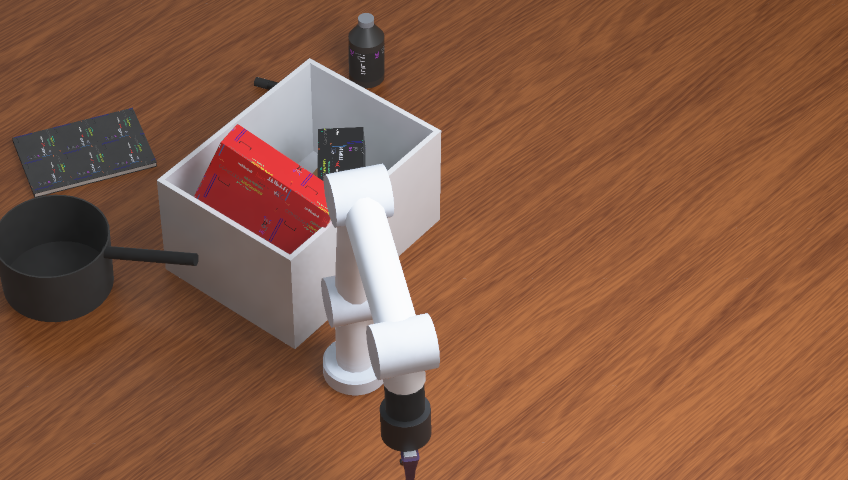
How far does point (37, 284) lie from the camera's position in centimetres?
409.5

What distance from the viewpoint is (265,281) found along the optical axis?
4.06 meters

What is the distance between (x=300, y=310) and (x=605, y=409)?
0.54 m

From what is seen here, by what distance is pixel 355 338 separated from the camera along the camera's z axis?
3.98m

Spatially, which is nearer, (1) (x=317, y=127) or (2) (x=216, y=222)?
(2) (x=216, y=222)

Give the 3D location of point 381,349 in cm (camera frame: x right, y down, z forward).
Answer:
(-6.2, 16.1, 353.6)

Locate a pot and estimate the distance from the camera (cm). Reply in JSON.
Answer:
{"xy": [63, 258], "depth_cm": 426.6}

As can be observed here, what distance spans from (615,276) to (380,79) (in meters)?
0.65

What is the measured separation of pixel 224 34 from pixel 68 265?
2.192 feet

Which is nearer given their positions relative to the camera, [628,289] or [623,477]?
[623,477]

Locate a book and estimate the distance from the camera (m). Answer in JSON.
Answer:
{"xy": [84, 152], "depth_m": 4.444}

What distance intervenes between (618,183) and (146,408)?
38.66 inches

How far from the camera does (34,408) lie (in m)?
4.03

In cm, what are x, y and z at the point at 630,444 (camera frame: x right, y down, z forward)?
(34.1, 33.8, 398.6)

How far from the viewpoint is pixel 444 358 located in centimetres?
411.4

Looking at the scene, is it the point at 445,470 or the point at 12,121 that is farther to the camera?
the point at 12,121

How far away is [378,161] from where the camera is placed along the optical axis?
4347 millimetres

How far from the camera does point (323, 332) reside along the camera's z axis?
4154 mm

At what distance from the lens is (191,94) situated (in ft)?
15.00
